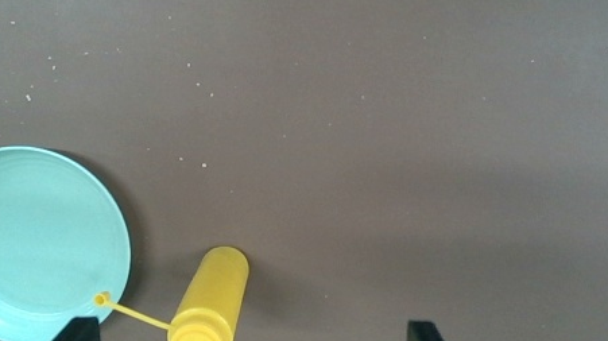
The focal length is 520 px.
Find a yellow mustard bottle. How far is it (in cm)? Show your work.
Position in the image: (201, 332)
Edges: (180, 305), (236, 319)
Apparent size = √((236 − 180)² + (319 − 305)²) = 58 px
Physical size ≈ 4.4 cm
Depth = focal length × physical size ÷ apparent size = 520 × 4.4 ÷ 58 = 39.4 cm
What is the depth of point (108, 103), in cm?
49.5
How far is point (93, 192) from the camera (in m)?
0.50
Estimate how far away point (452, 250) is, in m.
0.51
